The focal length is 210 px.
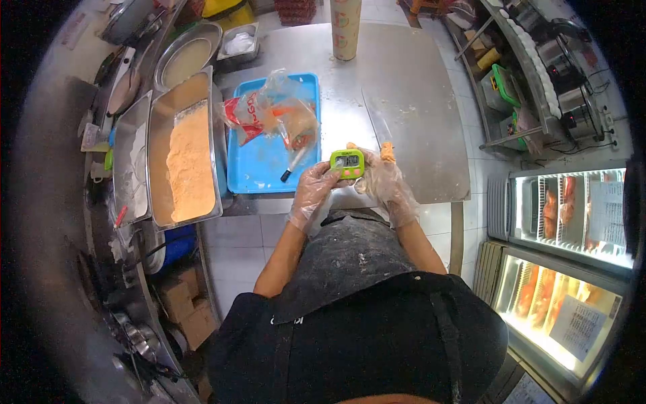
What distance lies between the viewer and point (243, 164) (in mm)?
641

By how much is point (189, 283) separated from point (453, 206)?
206.5 centimetres

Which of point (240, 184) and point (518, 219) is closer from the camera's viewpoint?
point (240, 184)

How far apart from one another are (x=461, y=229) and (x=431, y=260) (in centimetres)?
135.2

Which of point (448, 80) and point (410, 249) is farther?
point (448, 80)

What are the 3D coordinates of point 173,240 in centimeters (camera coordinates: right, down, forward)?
(-96.4, 21.4, 103.1)

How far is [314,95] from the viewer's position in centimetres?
60.9

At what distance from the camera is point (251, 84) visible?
60.9 cm

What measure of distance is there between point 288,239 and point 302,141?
0.37 metres

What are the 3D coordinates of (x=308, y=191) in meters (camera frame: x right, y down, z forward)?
(-0.033, -0.028, 0.391)

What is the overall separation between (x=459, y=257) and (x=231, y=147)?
170.8 cm

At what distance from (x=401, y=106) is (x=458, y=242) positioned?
127.5 centimetres

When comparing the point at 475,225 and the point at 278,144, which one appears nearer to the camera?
the point at 278,144

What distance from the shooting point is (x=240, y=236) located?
159.7cm

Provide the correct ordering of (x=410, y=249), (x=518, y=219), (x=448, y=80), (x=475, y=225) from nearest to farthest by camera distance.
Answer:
1. (x=410, y=249)
2. (x=448, y=80)
3. (x=518, y=219)
4. (x=475, y=225)

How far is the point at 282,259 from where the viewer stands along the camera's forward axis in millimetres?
404

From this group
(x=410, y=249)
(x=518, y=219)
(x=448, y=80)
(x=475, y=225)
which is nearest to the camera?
(x=410, y=249)

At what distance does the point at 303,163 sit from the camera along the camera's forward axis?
0.62m

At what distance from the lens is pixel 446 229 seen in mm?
1446

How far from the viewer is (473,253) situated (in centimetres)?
141.4

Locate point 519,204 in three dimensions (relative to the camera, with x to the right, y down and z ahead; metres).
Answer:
(1.454, -0.014, 1.041)

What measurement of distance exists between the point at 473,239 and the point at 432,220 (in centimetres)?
42.7

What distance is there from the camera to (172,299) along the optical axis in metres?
0.96
